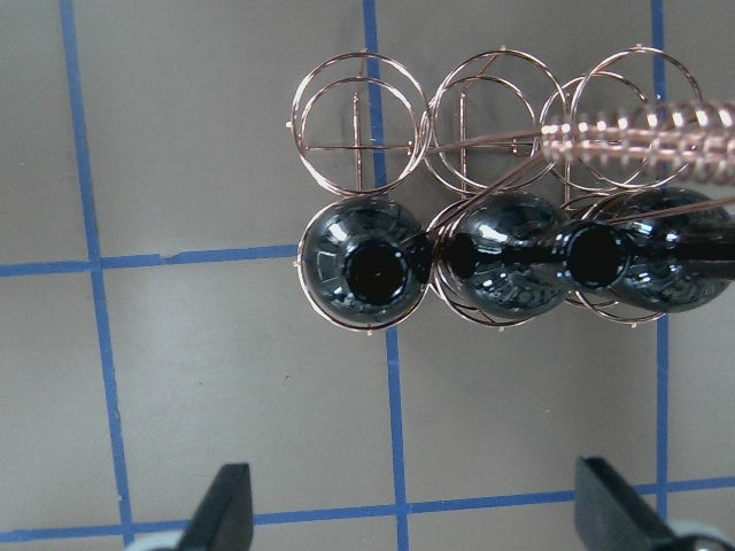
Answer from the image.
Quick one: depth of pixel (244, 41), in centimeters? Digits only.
43.0
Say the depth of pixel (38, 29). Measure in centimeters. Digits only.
42.3
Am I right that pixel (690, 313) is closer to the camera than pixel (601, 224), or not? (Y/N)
N
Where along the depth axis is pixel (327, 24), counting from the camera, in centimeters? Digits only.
43.1
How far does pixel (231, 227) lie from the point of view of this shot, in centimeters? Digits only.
44.6
